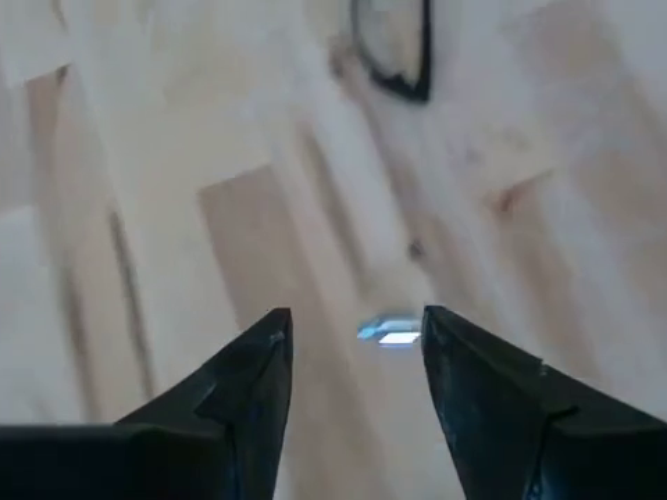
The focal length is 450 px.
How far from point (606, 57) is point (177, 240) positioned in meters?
0.24

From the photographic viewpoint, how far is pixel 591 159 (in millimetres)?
218

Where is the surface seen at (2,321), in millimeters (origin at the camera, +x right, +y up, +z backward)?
(-176, -38, -233)

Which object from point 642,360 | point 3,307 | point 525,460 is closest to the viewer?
point 525,460

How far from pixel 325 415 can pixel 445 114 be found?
0.16 meters

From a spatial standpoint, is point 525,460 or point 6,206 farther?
point 6,206

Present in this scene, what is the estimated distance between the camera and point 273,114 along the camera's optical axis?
0.24 meters

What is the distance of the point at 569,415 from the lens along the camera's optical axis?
0.195 feet

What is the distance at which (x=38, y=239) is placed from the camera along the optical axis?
23.8 centimetres

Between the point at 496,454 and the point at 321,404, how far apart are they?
141 mm

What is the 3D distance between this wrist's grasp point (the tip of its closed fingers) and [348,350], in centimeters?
10.8

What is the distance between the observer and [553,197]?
0.22 m

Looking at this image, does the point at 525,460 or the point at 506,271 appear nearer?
the point at 525,460

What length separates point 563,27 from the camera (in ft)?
0.76

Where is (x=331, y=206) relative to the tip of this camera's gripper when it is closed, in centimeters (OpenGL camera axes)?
(-0.9, 4.0, -11.7)

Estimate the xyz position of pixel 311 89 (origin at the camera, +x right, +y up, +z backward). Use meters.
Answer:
(-0.012, 0.085, -0.238)

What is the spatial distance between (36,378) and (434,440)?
200mm

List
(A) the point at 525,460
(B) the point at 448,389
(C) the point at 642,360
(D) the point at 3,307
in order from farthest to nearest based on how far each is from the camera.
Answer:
(D) the point at 3,307 → (C) the point at 642,360 → (B) the point at 448,389 → (A) the point at 525,460

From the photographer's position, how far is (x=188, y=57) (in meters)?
0.25

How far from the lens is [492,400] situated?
78 mm

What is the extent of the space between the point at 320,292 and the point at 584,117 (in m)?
0.15

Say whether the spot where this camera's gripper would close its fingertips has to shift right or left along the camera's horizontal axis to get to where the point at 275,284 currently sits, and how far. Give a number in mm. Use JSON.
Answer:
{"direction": "left", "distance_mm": 36}

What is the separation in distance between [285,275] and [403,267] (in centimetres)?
5.8

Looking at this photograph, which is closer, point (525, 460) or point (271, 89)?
point (525, 460)

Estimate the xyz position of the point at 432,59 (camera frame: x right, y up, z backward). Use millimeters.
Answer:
(51, 99, -234)

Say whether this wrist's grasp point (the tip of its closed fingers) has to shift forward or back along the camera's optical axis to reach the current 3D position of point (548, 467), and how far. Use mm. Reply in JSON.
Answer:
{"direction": "back", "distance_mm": 45}

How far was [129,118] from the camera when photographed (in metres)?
0.24
